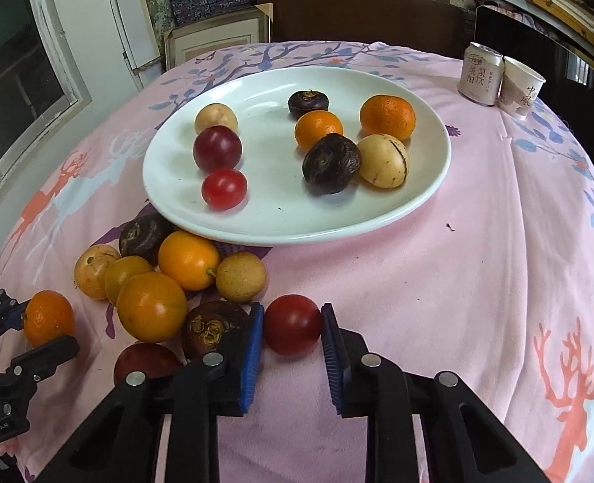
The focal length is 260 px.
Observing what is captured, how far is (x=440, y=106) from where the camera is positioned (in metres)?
0.26

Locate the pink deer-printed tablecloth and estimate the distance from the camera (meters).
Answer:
(480, 295), 0.127 meters

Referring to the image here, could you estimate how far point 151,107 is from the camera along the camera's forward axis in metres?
0.34

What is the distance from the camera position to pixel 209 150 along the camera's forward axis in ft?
0.58

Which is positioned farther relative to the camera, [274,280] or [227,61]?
[227,61]

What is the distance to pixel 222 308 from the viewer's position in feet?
0.41

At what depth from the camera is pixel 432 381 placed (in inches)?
2.66

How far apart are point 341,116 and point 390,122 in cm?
7.1

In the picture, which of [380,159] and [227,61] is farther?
[227,61]

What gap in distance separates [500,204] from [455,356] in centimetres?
13.5

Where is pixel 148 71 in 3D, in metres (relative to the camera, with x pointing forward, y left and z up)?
(1.051, 0.829, 0.962)

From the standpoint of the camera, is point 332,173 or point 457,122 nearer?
point 332,173

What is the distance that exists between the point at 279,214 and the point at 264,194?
24 mm

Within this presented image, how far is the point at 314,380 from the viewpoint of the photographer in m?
0.12

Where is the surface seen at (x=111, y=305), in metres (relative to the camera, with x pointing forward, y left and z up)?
(0.149, 0.134, -0.046)

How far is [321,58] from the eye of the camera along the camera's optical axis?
379 mm

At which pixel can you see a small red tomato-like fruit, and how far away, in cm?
(291, 324), 11.2 cm

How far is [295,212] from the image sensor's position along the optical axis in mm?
168

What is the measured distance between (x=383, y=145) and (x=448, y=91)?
27.3 cm
